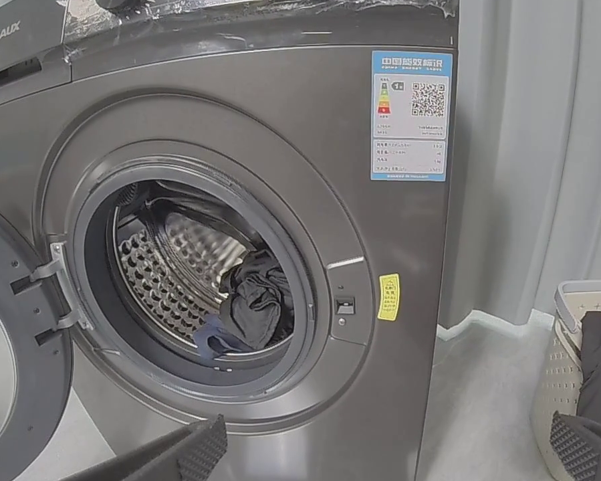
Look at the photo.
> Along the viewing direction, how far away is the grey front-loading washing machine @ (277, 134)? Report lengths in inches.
Around 12.3 in.
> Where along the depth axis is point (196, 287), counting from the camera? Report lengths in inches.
Around 26.6 in.
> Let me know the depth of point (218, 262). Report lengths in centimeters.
Around 71.7 cm.
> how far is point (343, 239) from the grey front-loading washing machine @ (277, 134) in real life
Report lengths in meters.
Around 0.118 m.
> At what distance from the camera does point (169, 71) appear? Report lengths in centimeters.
Around 30.5 cm.
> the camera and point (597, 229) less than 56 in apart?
Yes.
